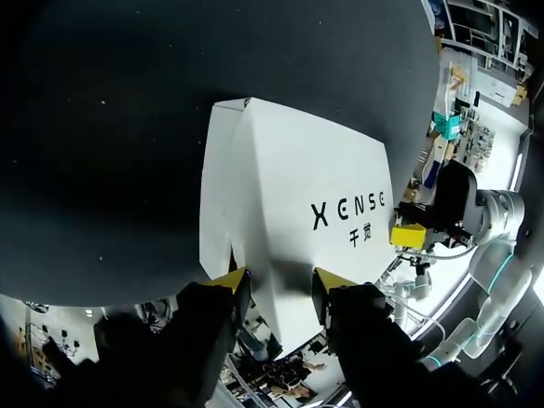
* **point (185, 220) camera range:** 148 mm
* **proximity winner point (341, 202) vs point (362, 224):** point (341, 202)
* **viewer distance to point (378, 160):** 178 mm
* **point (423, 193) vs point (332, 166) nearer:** point (332, 166)
